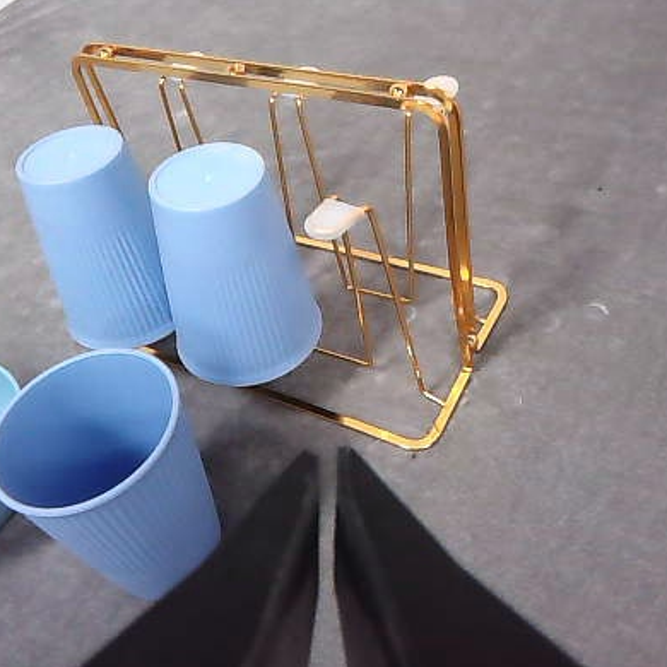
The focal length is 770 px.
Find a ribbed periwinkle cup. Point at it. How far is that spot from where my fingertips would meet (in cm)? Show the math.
Where the fingertips would meet: pixel (329, 477), depth ≈ 12.3 cm
Ribbed periwinkle cup: pixel (247, 315), depth ≈ 38.1 cm
Ahead = object depth - fingertip depth = 38.1 - 12.3 = 25.8 cm
Right of the fingertips ≈ -3.9 cm
Down from the fingertips ≈ -1.8 cm
Straight-line distance = √(ahead² + right² + down²) = √(25.8² + (-3.9)² + (-1.8)²) = 26.2 cm
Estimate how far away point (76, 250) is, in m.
0.402
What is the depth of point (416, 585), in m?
0.081
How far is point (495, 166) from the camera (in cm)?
55.3
